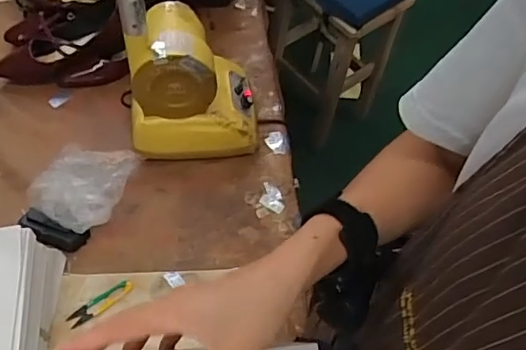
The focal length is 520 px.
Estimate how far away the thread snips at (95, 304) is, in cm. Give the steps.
Endpoints: (71, 324), (132, 284)
True size ≈ 10.5 cm
Size in the image = √((132 − 71)² + (324 − 284)²) = 73 px
Depth = focal length × true size ÷ size in the image = 520 × 10.5 ÷ 73 = 74.8 cm
